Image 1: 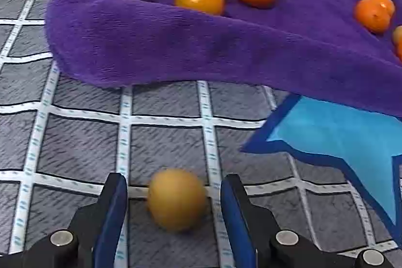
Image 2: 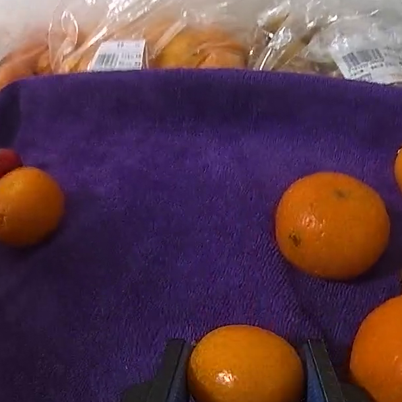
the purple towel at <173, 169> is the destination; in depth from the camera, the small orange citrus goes farther
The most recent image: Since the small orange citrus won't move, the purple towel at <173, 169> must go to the right in the image to meet it.
